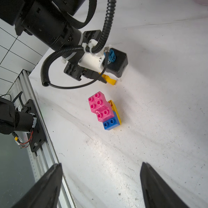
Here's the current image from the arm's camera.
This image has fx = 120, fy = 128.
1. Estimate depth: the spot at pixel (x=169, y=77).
25.8cm
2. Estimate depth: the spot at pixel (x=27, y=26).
17.2cm
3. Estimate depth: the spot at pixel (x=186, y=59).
25.0cm
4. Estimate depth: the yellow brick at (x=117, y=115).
28.0cm
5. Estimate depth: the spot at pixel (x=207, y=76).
22.7cm
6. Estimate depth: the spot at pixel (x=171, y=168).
21.7cm
